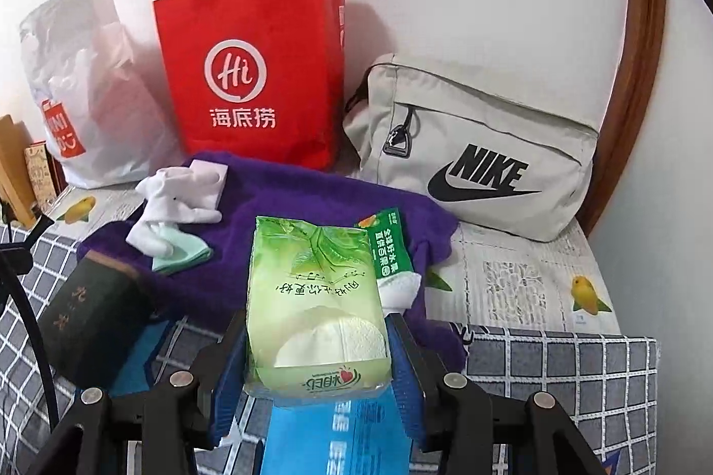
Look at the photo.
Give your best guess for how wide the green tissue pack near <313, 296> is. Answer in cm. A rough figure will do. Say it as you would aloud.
five centimetres
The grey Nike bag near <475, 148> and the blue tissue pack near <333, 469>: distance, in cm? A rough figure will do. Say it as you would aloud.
thirty-three centimetres
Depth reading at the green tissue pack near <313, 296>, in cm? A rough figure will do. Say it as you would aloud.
eleven centimetres
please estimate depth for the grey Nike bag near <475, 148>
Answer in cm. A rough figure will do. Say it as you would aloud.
thirty-one centimetres
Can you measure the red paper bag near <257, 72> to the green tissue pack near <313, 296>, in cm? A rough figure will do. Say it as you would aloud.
thirty-two centimetres
